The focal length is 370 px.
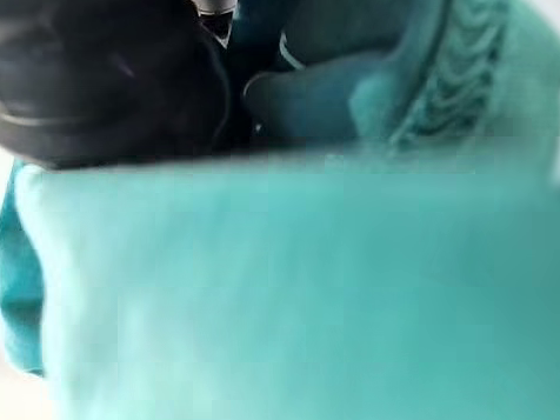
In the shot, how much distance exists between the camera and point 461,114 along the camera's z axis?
0.251 ft

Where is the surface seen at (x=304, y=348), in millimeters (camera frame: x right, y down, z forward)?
(3, 19, 51)

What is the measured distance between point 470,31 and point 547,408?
62 millimetres

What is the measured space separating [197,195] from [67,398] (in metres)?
0.039

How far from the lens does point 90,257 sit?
0.195ft

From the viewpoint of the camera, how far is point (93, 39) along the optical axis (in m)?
0.050

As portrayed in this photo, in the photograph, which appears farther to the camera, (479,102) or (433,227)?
(479,102)

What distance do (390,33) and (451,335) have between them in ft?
0.182

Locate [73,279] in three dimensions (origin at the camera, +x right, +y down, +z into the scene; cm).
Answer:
(-3.5, 1.2, 6.0)

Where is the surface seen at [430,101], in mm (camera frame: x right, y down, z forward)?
(28, -21, 74)

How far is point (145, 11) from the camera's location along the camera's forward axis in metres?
0.053

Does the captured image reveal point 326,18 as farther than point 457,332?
Yes

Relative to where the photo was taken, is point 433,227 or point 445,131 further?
point 445,131

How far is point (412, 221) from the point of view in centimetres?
4.7

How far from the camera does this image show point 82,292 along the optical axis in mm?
59

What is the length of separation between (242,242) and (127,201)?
0.021 meters

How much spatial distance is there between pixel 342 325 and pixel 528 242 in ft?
0.075

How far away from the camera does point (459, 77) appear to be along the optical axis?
0.073m

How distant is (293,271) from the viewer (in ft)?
0.171

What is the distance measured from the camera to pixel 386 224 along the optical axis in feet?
0.158

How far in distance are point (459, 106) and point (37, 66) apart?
0.242 feet
